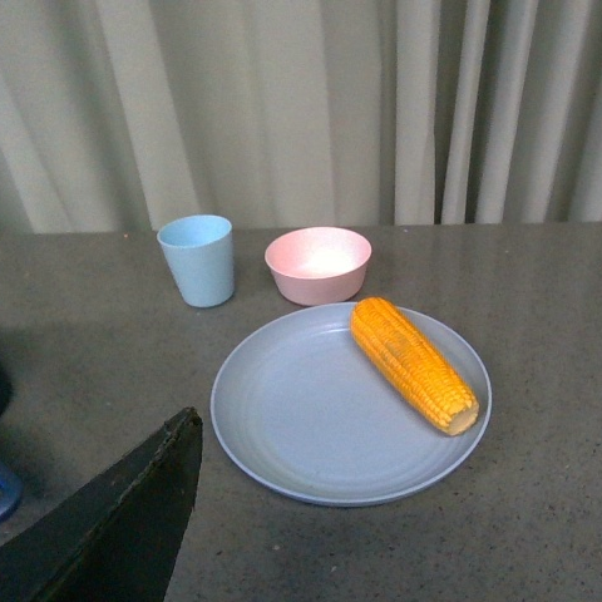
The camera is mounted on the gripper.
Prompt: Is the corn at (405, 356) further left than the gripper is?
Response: no

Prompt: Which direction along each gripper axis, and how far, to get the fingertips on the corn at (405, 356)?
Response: right: 2.5 cm, down: 17.3 cm, forward: 26.2 cm

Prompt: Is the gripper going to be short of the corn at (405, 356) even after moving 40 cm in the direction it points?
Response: no

